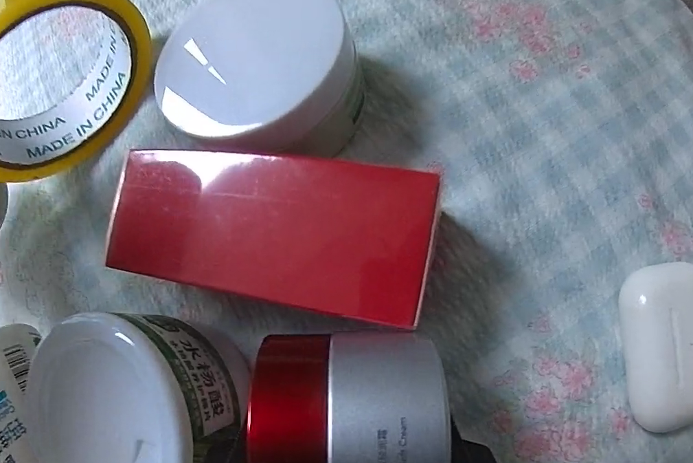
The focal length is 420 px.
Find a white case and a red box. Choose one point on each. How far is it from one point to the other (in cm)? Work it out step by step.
White case: pixel (670, 340), depth ≈ 11.4 cm
Red box: pixel (277, 237), depth ≈ 10.7 cm
Difference in the image plane ≈ 13.4 cm
Depth difference = 11.4 − 10.7 = 0.7 cm
Distance = √(difference in the image plane² + depth difference²) = √(13.4² + 0.7²) = 13.4 cm
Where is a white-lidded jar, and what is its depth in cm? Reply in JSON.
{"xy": [257, 65], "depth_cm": 10.7}
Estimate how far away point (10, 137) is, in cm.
13.8
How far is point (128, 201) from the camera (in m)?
0.115
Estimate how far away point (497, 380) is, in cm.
13.9
